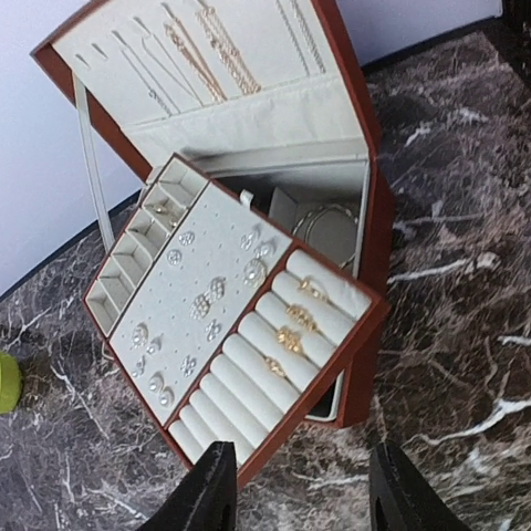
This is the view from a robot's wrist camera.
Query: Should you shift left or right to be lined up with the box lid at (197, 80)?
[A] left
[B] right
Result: A
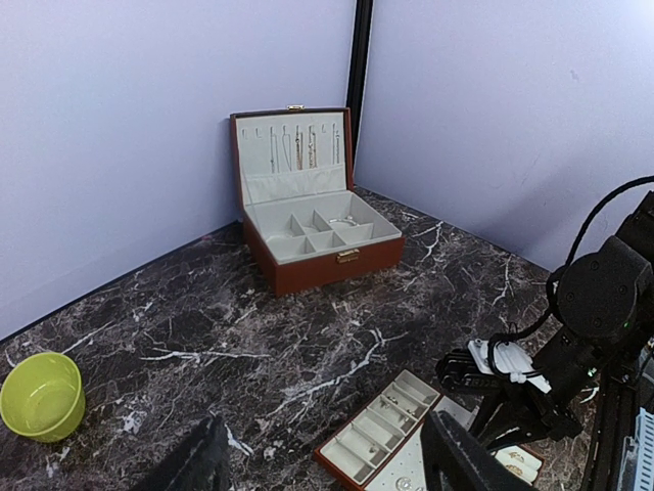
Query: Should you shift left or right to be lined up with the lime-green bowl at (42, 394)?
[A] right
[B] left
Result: B
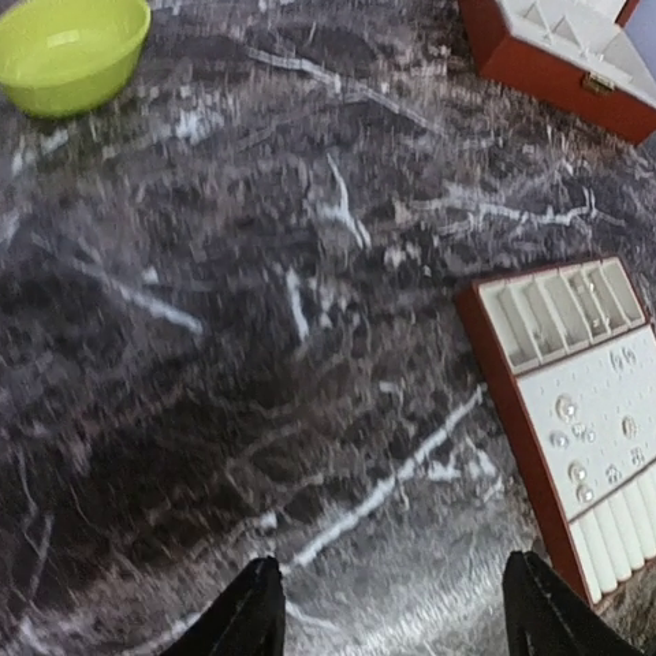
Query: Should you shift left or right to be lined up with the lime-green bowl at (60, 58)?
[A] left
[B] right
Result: A
